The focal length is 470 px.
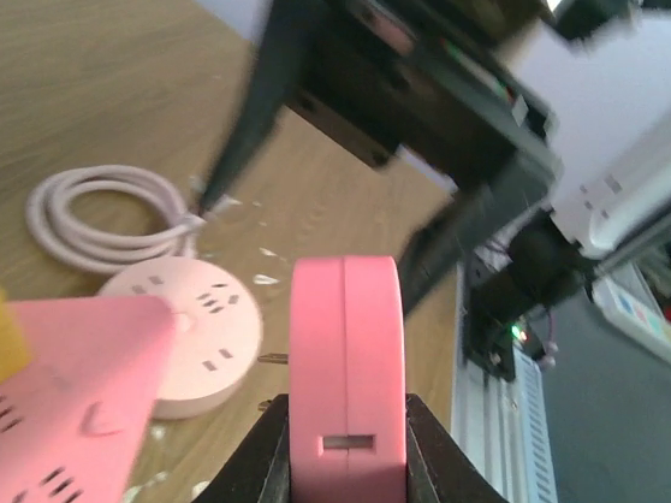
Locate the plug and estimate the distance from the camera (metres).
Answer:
[346,371], 0.076 metres

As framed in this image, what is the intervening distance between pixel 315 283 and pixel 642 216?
0.473 m

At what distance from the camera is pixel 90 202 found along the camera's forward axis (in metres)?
0.357

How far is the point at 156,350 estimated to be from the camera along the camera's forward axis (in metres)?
0.242

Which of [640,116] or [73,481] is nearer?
[73,481]

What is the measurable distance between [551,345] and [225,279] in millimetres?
470

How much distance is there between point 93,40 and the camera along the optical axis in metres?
0.494

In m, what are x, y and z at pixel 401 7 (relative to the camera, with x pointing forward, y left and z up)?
(0.162, -0.023, 0.084)

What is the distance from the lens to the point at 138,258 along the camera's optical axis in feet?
1.070

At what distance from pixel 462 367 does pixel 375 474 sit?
44.1 cm

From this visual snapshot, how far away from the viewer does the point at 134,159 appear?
0.414 m

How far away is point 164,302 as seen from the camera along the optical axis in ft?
0.842

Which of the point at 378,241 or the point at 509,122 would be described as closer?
the point at 509,122

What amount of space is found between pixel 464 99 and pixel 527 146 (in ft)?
0.092

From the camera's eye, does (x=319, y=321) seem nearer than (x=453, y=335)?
Yes

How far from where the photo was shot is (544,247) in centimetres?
49.3

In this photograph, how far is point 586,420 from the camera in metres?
0.557

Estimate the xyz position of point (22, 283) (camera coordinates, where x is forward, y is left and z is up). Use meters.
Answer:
(0.289, 0.190, -0.019)
